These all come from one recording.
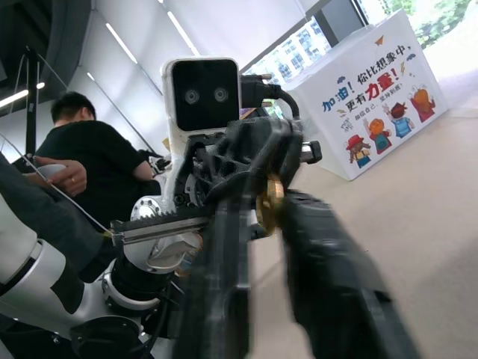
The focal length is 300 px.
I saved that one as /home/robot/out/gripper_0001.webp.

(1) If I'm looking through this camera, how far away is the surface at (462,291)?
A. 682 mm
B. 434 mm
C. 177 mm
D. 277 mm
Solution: C.
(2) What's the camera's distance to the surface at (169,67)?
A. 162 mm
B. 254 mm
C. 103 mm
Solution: A.
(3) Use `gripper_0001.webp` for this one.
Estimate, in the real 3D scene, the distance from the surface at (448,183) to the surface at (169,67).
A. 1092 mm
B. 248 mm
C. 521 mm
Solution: B.
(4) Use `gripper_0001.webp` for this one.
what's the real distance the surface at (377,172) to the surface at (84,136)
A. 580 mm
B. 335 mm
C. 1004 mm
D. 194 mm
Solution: C.
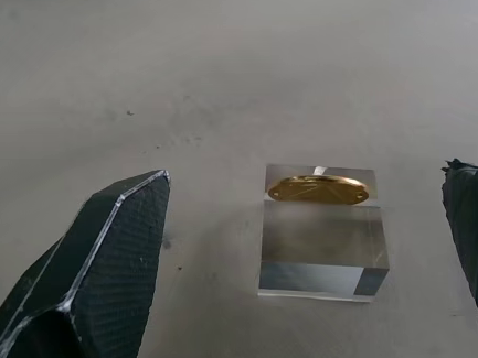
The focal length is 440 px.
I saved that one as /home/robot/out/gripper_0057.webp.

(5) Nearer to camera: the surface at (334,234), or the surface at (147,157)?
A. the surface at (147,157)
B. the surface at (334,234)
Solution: B.
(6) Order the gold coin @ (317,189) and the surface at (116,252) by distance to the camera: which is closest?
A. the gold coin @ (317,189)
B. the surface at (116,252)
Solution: B.
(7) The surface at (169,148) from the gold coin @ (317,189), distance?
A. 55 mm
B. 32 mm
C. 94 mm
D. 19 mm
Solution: A.
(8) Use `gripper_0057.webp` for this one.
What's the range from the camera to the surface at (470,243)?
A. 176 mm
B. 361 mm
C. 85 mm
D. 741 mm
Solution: C.
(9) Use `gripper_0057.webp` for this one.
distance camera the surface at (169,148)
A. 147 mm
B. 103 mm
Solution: A.
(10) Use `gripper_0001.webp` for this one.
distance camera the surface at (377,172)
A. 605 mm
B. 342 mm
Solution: B.
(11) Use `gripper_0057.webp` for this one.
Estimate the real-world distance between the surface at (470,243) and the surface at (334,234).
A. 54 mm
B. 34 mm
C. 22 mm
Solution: B.
